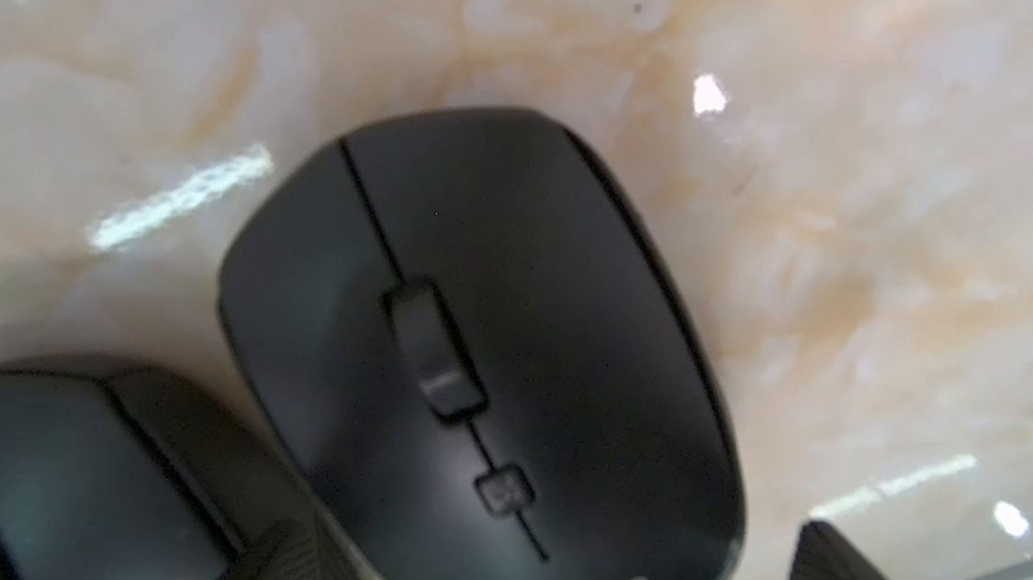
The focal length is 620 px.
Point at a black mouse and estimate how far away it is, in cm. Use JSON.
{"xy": [460, 330], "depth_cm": 7.0}
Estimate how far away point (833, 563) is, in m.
0.084
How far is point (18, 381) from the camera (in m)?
0.078
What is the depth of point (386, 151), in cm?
6.7
